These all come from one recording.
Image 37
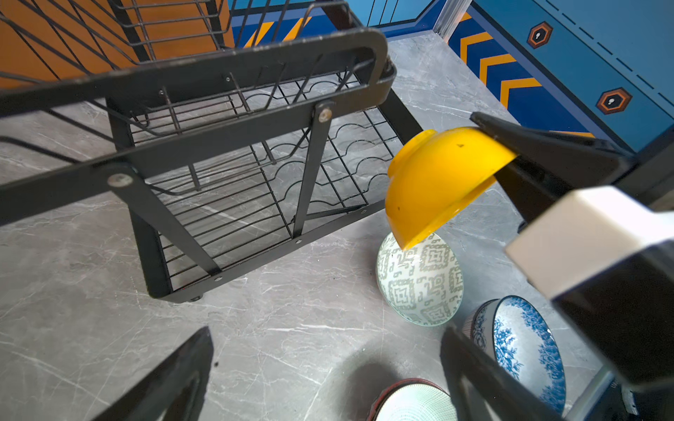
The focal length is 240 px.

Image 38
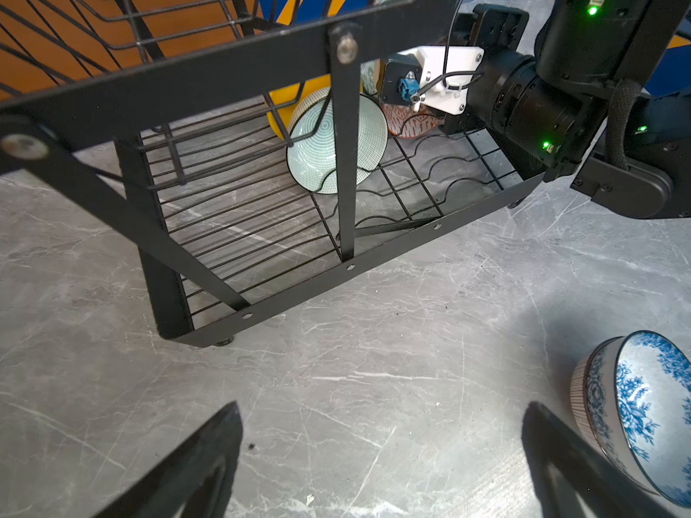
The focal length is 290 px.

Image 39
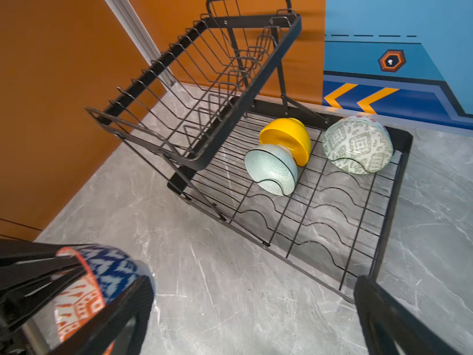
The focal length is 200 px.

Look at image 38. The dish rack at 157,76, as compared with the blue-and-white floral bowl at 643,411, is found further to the left in the image.
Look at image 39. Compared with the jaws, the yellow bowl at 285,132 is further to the right in the image.
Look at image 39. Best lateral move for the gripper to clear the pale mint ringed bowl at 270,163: left.
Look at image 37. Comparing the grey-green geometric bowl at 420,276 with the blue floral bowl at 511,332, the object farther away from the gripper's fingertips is the blue floral bowl.
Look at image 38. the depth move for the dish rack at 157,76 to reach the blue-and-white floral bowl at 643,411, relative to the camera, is farther
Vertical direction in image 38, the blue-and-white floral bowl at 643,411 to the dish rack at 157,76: up.
